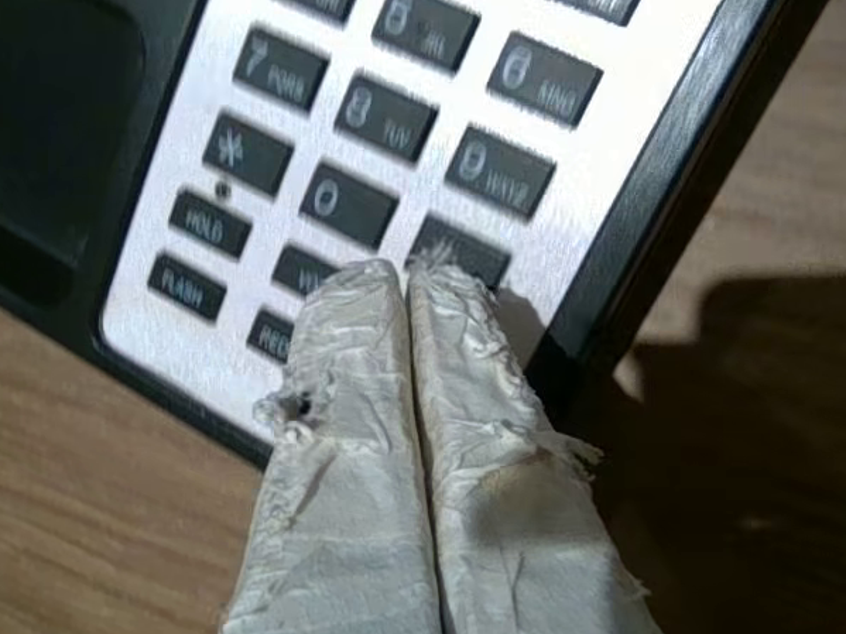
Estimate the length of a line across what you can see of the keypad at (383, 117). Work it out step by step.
Physical size ≈ 1.4 cm
Opposite edges: (344, 100), (425, 136)
Size in pixels = sqrt((425 - 344)^2 + (136 - 100)^2) = 89 px
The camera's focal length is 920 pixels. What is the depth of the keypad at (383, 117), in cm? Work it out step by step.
Depth = focal length * physical size / size in pixels = 920 * 1.4 / 89 = 14.5 cm
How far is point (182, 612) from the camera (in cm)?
19.9
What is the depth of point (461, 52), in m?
0.136
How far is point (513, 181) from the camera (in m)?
0.135
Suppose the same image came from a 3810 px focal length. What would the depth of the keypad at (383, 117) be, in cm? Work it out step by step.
Depth = focal length * physical size / size in pixels = 3810 * 1.4 / 89 = 59.9 cm
